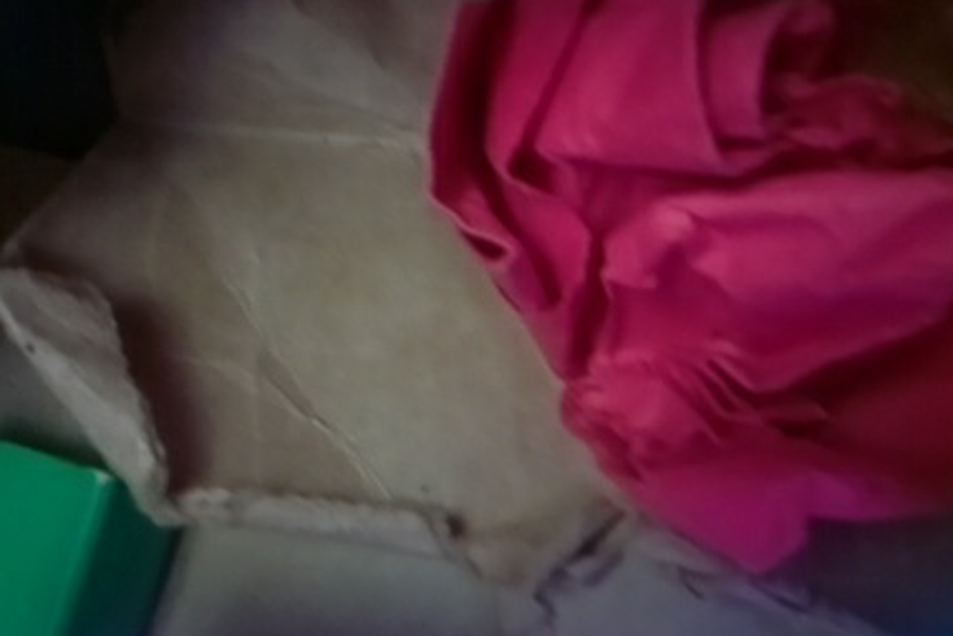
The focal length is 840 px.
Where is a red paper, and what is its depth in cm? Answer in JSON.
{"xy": [757, 258], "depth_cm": 6.4}
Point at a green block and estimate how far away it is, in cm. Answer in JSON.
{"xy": [11, 548], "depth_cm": 8.8}
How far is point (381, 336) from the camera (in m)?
0.098
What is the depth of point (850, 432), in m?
0.070
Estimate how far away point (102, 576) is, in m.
0.090
